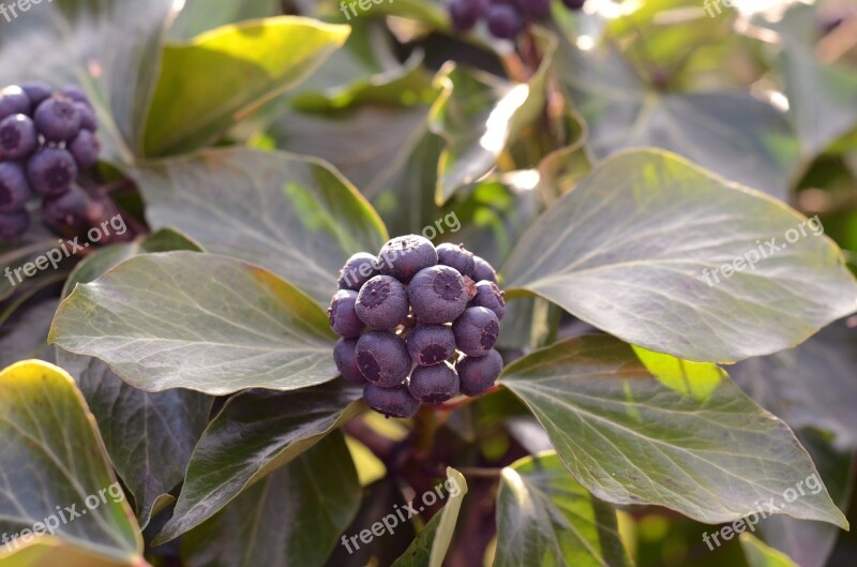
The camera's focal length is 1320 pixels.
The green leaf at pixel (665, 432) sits 0.237 m from the camera.
